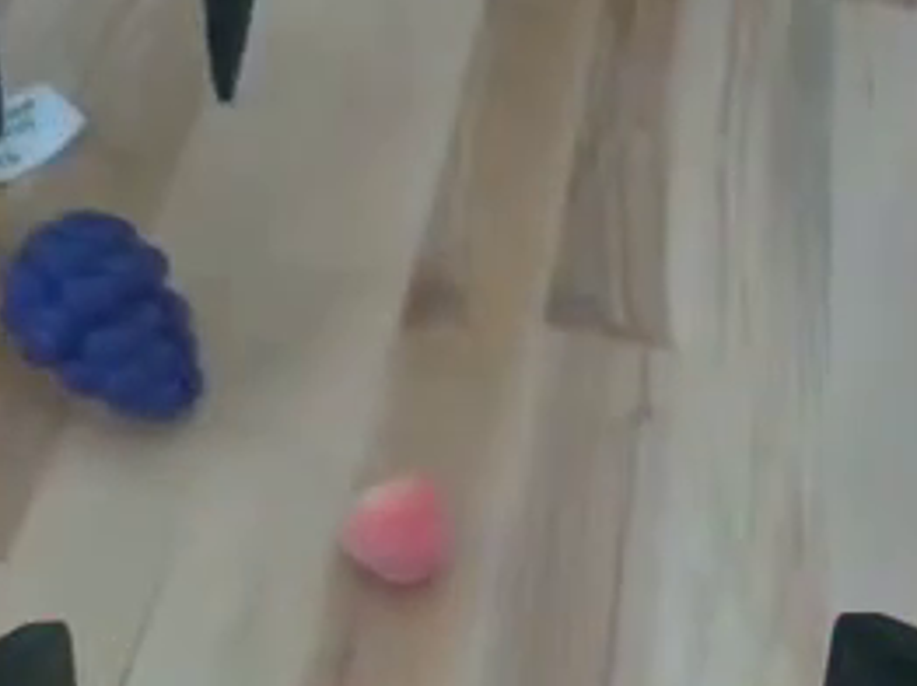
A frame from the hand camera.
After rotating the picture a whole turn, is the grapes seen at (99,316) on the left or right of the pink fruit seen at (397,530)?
left
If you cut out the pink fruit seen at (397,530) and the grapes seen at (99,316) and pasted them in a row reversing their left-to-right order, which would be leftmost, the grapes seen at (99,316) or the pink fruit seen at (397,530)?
the pink fruit
